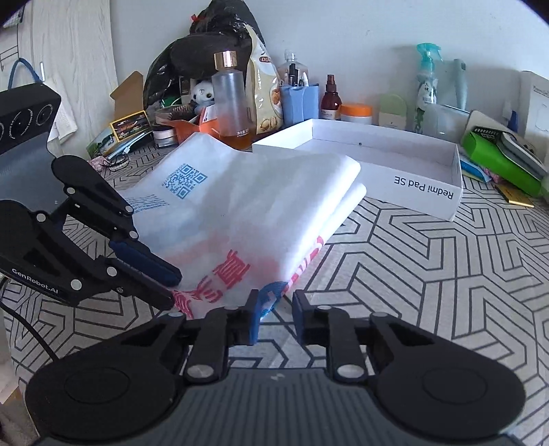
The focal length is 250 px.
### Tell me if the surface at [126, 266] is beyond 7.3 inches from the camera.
no

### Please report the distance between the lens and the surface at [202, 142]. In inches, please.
13.1 inches

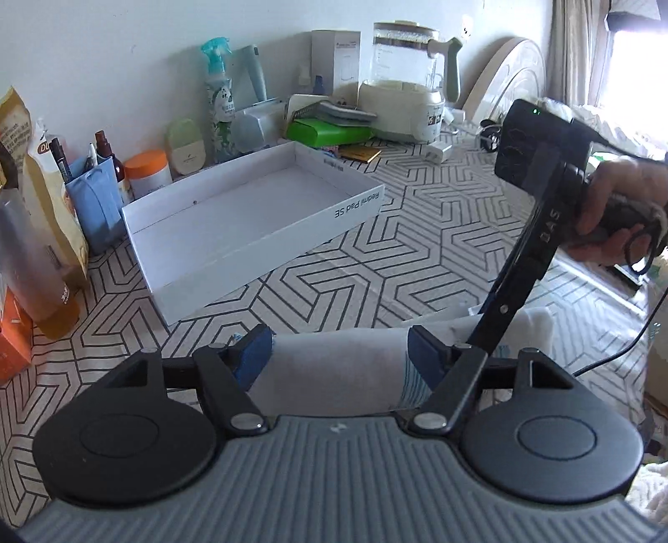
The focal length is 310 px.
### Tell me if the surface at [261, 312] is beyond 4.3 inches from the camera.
yes

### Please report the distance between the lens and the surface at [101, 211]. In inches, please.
11.2 inches

